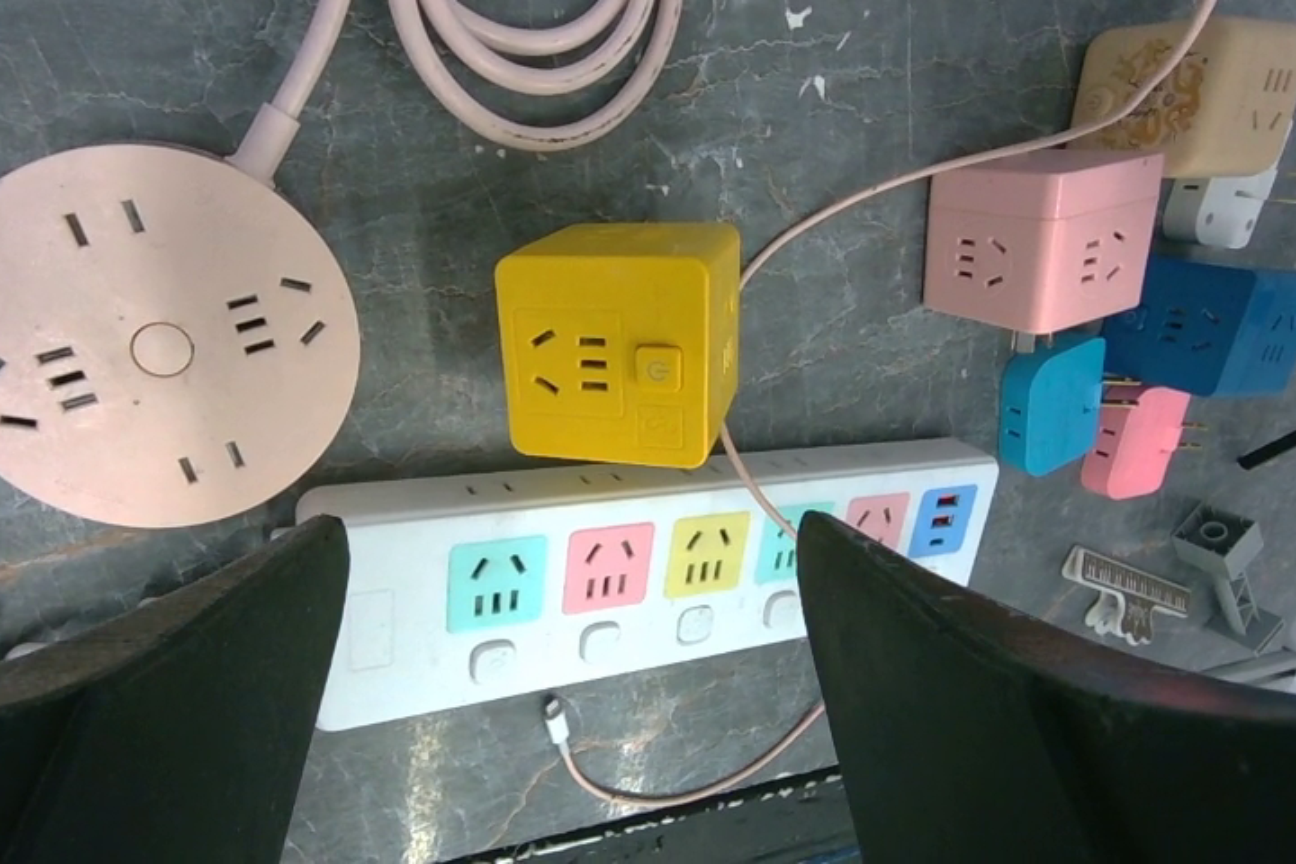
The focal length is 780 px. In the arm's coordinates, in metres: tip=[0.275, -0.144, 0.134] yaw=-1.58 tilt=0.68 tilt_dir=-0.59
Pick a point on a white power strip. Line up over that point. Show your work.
White power strip: at (548, 576)
Spot straight below the gripper: (419, 378)
Error right in the image ~ 0.033 m
Error up in the image ~ -0.068 m
Image right, in the arm's axes = (cos(yaw), sin(yaw)) = (cos(-1.58), sin(-1.58)) = (-0.009, -1.000)
Image up, in the arm's axes = (-sin(yaw), cos(yaw)) = (1.000, -0.009)
Move = error right * image right + error up * image up = 0.033 * (-0.009, -1.000) + (-0.068) * (1.000, -0.009) = (-0.068, -0.032) m
Target = tip + move = (0.275, -0.144) + (-0.068, -0.032) = (0.207, -0.176) m
Length of the move = sqrt((-0.068)**2 + (-0.032)**2) = 0.075 m
Lined up before moving (within 0.02 m)? 0.075 >= 0.02, so no
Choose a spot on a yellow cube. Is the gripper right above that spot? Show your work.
Yellow cube: at (616, 292)
Spot straight below the gripper: (419, 378)
Error right in the image ~ 0.039 m
Error up in the image ~ 0.035 m
Image right, in the arm's axes = (cos(yaw), sin(yaw)) = (cos(-1.58), sin(-1.58)) = (-0.009, -1.000)
Image up, in the arm's axes = (-sin(yaw), cos(yaw)) = (1.000, -0.009)
Move = error right * image right + error up * image up = 0.039 * (-0.009, -1.000) + 0.035 * (1.000, -0.009) = (0.035, -0.039) m
Target = tip + move = (0.275, -0.144) + (0.035, -0.039) = (0.310, -0.183) m
Length of the move = sqrt(0.035**2 + (-0.039)**2) = 0.052 m
Lined up (within 0.02 m)? 0.052 >= 0.02, so no
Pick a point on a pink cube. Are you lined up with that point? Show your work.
Pink cube: at (1041, 216)
Spot straight below the gripper: (419, 378)
Error right in the image ~ 0.214 m
Error up in the image ~ 0.049 m
Image right, in the arm's axes = (cos(yaw), sin(yaw)) = (cos(-1.58), sin(-1.58)) = (-0.009, -1.000)
Image up, in the arm's axes = (-sin(yaw), cos(yaw)) = (1.000, -0.009)
Move = error right * image right + error up * image up = 0.214 * (-0.009, -1.000) + 0.049 * (1.000, -0.009) = (0.047, -0.214) m
Target = tip + move = (0.275, -0.144) + (0.047, -0.214) = (0.322, -0.358) m
Length of the move = sqrt(0.047**2 + (-0.214)**2) = 0.219 m
Lined up (within 0.02 m)? 0.219 >= 0.02, so no
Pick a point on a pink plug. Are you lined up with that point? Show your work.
Pink plug: at (1142, 414)
Spot straight below the gripper: (419, 378)
Error right in the image ~ 0.372 m
Error up in the image ~ -0.058 m
Image right, in the arm's axes = (cos(yaw), sin(yaw)) = (cos(-1.58), sin(-1.58)) = (-0.009, -1.000)
Image up, in the arm's axes = (-sin(yaw), cos(yaw)) = (1.000, -0.009)
Move = error right * image right + error up * image up = 0.372 * (-0.009, -1.000) + (-0.058) * (1.000, -0.009) = (-0.061, -0.371) m
Target = tip + move = (0.275, -0.144) + (-0.061, -0.371) = (0.214, -0.515) m
Length of the move = sqrt((-0.061)**2 + (-0.371)**2) = 0.376 m
Lined up (within 0.02 m)? 0.376 >= 0.02, so no
